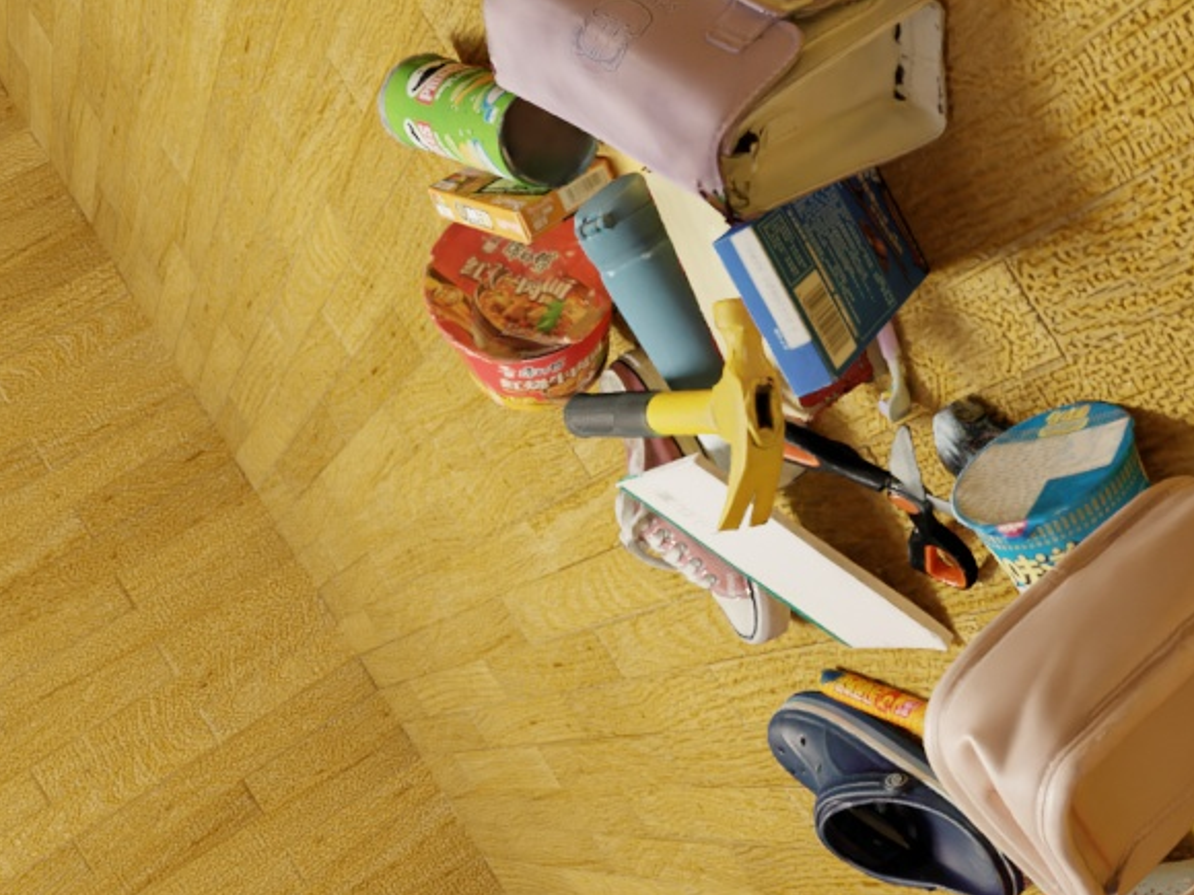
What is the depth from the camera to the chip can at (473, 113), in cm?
129.5
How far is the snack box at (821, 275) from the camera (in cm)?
93.9
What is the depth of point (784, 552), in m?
1.242
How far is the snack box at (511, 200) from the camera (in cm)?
129.6
